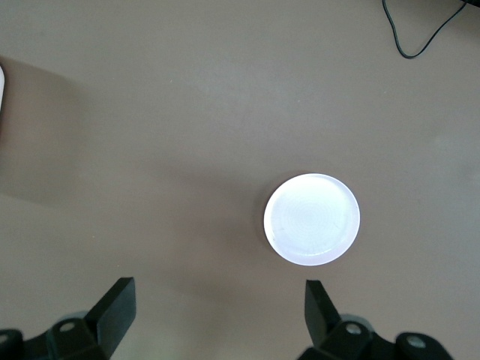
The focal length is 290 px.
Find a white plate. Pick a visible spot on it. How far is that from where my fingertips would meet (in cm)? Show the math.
Where the fingertips would meet: pixel (222, 286), depth: about 16.4 cm
White plate: pixel (312, 213), depth: about 56.5 cm
Ahead = object depth - fingertip depth = 56.5 - 16.4 = 40.1 cm
Right of the fingertips: about 14.8 cm
Down from the fingertips: about 0.3 cm
Total distance = sqrt(ahead^2 + right^2 + down^2) = sqrt(40.1^2 + 14.8^2 + 0.3^2) = 42.7 cm
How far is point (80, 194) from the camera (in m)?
0.58
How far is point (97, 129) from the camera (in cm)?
55.6
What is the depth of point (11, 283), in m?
0.61
